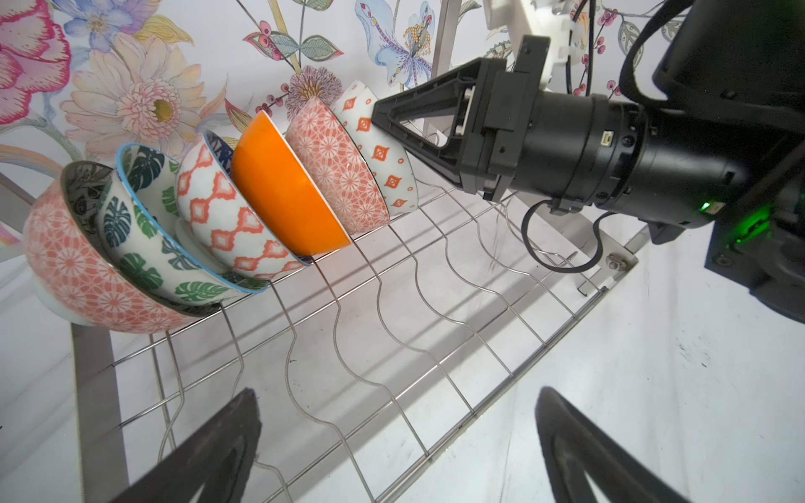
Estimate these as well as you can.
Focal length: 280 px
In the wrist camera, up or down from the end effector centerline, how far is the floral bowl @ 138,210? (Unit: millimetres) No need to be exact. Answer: 36 mm up
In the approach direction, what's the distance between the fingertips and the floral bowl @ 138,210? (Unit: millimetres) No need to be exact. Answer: 79 mm
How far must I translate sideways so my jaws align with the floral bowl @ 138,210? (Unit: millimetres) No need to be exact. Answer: 134 mm to the left
